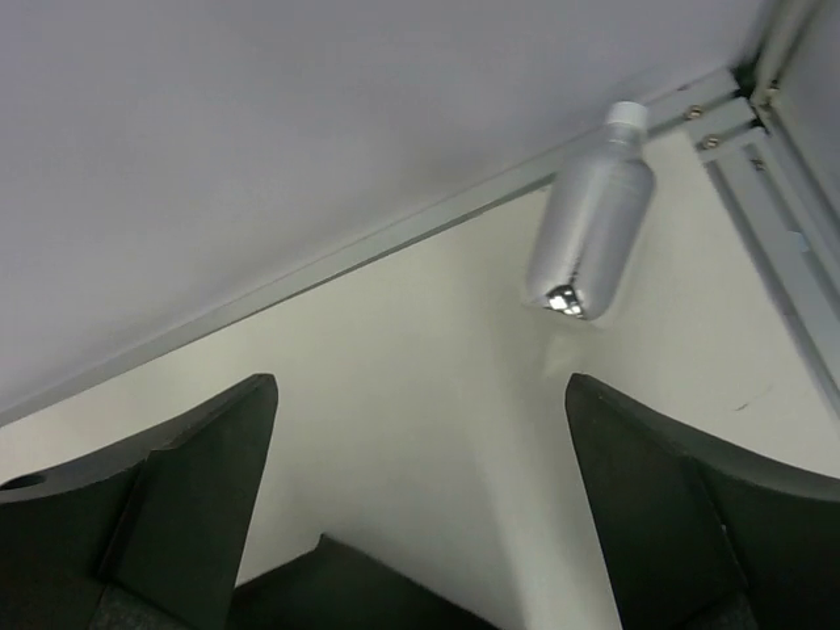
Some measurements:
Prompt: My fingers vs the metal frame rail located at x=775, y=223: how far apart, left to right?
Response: Right by 27.4 centimeters

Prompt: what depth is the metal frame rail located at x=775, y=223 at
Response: 39.5 centimeters

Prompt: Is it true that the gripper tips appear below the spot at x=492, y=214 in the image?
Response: Yes

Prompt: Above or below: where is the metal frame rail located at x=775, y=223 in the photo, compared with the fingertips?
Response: Above

